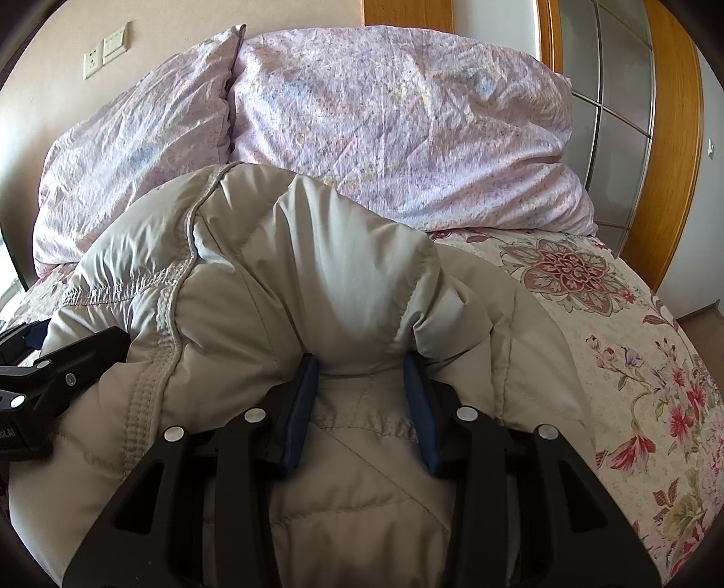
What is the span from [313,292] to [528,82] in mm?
460

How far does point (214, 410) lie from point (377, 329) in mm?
68

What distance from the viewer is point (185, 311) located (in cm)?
9.0

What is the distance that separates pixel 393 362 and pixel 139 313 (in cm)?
11.1

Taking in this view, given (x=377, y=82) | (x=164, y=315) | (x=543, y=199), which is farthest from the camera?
(x=543, y=199)

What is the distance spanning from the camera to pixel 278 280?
109 mm

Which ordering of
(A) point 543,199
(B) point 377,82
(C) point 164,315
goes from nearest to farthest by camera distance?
(C) point 164,315, (B) point 377,82, (A) point 543,199

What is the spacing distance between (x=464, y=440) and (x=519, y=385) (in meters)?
0.047

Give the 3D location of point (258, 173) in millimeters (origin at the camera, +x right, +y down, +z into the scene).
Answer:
(-54, -63, 129)

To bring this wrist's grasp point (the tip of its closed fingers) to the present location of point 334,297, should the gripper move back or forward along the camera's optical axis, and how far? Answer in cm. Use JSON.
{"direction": "back", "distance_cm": 2.3}

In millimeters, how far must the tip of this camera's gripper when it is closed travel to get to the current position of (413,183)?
258

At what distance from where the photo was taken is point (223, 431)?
0.213ft

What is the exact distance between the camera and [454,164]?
0.298 meters

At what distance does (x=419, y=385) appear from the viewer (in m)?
0.091

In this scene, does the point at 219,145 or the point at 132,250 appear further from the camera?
the point at 219,145

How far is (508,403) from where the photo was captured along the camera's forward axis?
9.2 centimetres

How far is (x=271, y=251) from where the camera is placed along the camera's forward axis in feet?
0.361

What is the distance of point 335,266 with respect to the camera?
10.5cm

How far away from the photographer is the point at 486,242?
30.4cm

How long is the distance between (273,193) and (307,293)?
0.179ft

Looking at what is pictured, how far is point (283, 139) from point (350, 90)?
0.103 meters

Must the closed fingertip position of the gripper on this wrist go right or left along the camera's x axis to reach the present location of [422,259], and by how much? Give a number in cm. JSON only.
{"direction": "right", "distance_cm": 2.1}

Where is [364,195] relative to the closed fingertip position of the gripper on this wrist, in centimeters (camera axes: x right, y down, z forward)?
(0.3, -15.4, 18.7)

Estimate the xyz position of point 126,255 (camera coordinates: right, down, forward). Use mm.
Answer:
(-116, -19, 100)

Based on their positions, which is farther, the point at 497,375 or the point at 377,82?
the point at 377,82

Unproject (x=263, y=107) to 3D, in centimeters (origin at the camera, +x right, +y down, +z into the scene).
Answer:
(-12.9, -24.5, 28.8)

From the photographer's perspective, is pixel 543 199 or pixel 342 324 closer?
pixel 342 324
